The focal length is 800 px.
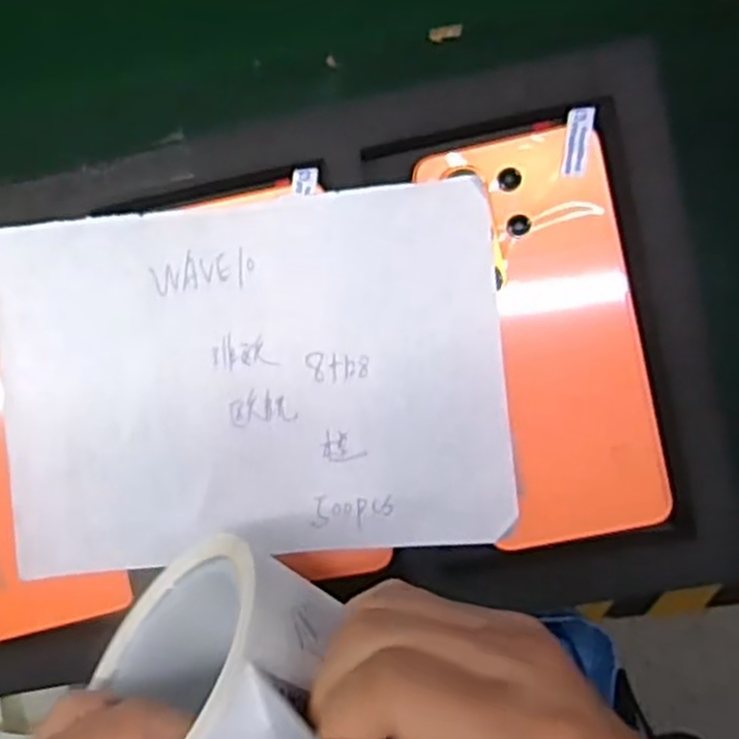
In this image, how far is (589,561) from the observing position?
1.172 ft

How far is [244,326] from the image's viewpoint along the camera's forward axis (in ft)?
1.106

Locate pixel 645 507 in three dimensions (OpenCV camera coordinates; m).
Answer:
(0.110, 0.058, 0.363)

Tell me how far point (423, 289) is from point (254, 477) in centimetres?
10.5

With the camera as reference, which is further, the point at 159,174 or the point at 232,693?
the point at 159,174

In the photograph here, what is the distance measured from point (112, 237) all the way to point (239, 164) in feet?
0.206

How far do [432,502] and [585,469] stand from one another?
0.226ft

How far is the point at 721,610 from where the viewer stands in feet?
4.442

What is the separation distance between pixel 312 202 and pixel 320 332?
0.178 feet

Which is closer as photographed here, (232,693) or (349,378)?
(232,693)

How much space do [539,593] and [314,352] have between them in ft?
0.450

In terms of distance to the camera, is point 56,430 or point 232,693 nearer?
point 232,693

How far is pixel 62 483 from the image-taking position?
1.052 feet

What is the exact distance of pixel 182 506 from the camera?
330 mm

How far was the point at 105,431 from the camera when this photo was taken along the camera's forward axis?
32.6 centimetres

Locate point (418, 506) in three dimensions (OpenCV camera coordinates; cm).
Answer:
(1.7, 5.7, 33.9)

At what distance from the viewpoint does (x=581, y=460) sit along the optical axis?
0.361 m

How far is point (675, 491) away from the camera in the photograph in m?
0.364

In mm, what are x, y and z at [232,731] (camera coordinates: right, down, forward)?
(-39, 99, 213)

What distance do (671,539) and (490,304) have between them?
12.1 cm

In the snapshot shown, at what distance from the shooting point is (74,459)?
0.323 m
